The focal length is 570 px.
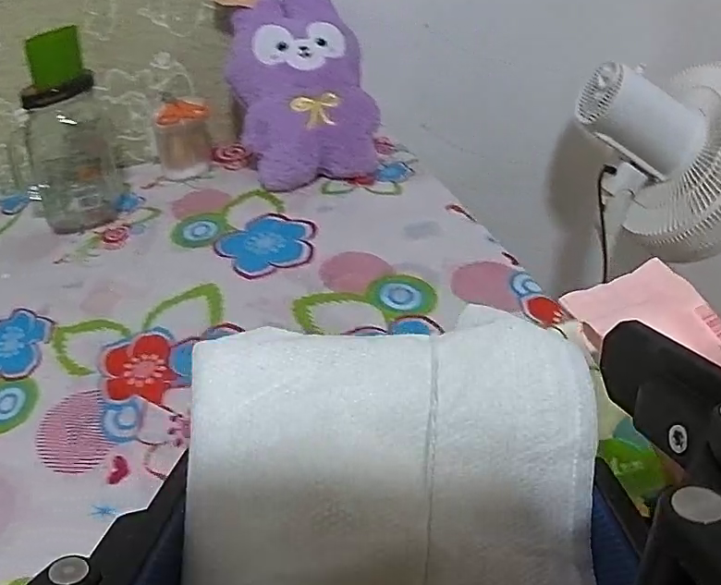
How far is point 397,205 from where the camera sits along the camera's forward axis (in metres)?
0.51

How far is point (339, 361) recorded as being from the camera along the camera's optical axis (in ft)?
0.35

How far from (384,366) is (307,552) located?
0.121 feet

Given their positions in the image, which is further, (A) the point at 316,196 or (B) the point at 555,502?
(A) the point at 316,196

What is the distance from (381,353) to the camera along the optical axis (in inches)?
4.25

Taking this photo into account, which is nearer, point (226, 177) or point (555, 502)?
point (555, 502)

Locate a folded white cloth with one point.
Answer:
(385,505)

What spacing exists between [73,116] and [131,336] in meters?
0.22

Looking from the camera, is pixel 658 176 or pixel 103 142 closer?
pixel 103 142

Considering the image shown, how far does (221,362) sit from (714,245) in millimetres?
678

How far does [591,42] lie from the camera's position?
712 millimetres

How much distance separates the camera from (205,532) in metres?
0.09

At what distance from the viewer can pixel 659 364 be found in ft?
0.33

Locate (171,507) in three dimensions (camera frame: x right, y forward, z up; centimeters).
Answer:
(-3.3, 8.8, -3.6)

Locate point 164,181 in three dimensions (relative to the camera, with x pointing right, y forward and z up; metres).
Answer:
(-0.207, 0.567, 0.117)

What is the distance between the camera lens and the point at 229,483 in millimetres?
91

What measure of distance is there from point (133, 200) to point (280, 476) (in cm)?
51.1

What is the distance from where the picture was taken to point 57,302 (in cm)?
40.6
